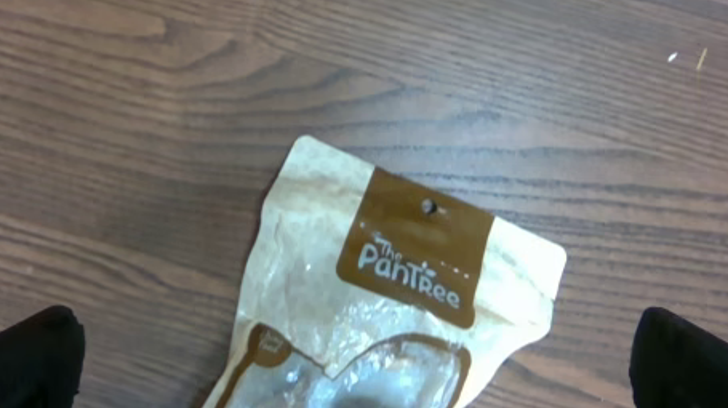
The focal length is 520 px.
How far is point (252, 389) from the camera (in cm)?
27.0
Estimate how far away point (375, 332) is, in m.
0.263
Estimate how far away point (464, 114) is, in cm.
28.6
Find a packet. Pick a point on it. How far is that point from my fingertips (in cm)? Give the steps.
Where the fingertips would meet: pixel (345, 338), depth ≈ 9.5 cm
Packet: pixel (400, 287), depth ≈ 26.7 cm
Ahead = object depth - fingertip depth = 26.7 - 9.5 = 17.2 cm
Right of the fingertips ≈ 2.6 cm
Down from the fingertips ≈ 3.4 cm
Straight-line distance = √(ahead² + right² + down²) = √(17.2² + 2.6² + 3.4²) = 17.7 cm
